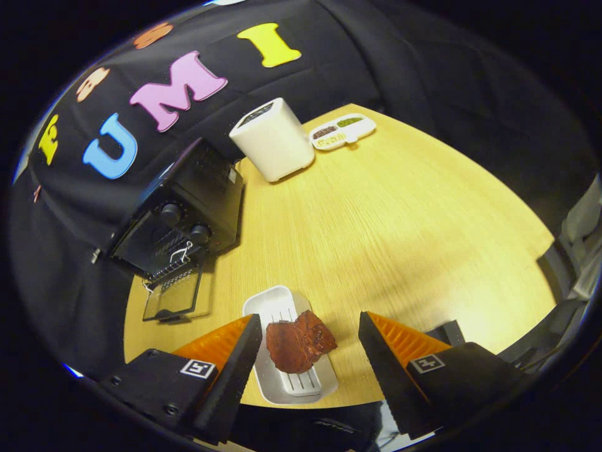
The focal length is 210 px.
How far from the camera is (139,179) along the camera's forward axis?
0.70 m

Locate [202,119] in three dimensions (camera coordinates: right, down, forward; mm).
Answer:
(-384, -479, 629)

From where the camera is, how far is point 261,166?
0.41 m

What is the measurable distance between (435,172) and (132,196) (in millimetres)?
1131

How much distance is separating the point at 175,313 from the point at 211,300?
9.1cm

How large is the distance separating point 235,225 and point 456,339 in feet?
1.32

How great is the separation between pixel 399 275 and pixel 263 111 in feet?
1.39

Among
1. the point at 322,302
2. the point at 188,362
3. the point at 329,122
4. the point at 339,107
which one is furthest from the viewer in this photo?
the point at 339,107

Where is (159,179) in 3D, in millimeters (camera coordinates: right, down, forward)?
(-245, -94, 286)

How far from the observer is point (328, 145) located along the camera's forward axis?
42.1cm

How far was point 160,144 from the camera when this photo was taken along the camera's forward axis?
2.102 feet

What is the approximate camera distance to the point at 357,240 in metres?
0.27

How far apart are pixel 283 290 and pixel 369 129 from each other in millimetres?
412

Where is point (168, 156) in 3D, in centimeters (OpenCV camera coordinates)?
(-56.0, -34.2, 69.0)

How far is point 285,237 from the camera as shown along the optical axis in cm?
33.7

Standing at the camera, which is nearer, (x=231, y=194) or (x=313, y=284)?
(x=313, y=284)

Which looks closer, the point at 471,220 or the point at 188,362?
the point at 188,362

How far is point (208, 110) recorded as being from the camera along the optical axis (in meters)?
0.61

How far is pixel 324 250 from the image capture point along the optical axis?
28.1 centimetres

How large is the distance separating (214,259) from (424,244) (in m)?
0.39

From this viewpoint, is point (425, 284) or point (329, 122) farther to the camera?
point (329, 122)

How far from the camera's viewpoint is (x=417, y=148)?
0.31 meters

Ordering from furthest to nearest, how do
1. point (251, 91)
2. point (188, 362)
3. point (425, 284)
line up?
1. point (251, 91)
2. point (425, 284)
3. point (188, 362)
